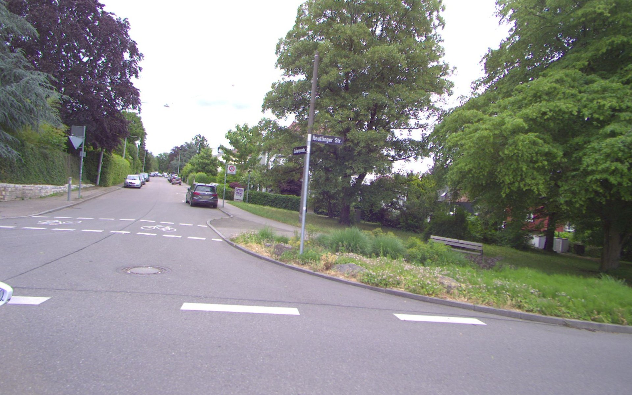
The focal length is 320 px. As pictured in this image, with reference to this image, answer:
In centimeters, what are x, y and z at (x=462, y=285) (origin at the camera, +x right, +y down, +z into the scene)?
(281, 148, 628)

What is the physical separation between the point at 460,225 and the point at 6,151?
22709mm

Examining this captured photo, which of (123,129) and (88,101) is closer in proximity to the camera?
(88,101)

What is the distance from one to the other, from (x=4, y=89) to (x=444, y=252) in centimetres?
1904

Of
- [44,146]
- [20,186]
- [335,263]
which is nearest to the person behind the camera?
[335,263]

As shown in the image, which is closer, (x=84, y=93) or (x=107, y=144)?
(x=84, y=93)

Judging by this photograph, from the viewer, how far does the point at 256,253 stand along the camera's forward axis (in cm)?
819

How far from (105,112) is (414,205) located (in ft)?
92.2

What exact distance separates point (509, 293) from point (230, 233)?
8.82 meters

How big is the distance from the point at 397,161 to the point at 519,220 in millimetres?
8527

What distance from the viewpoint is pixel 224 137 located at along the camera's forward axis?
42.7 meters

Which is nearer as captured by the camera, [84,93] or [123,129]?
[84,93]

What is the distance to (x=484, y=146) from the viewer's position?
10.2 m

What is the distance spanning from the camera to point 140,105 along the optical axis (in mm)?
29928

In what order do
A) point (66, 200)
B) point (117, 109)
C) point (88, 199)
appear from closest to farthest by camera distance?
point (66, 200), point (88, 199), point (117, 109)

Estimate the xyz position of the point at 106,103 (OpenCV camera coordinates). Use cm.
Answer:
(-1763, -829, 2719)

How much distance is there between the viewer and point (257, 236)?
9.99 m

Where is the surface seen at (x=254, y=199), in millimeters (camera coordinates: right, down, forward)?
(-6315, -659, 32738)

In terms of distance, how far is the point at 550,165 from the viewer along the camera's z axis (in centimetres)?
1033

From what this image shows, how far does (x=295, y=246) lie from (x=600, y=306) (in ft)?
21.1

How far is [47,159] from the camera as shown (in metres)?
21.4

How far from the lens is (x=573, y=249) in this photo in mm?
33003

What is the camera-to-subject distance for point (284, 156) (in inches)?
755
